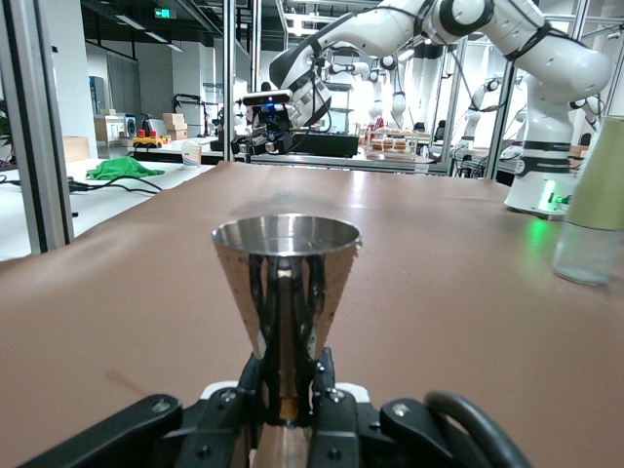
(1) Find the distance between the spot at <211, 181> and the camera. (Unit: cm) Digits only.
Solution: 118.0
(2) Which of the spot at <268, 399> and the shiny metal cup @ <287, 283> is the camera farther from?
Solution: spot at <268, 399>
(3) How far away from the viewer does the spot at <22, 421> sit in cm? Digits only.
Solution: 25.0
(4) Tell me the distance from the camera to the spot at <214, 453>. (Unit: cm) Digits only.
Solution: 8.5
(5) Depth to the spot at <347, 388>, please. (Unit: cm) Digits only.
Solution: 18.5
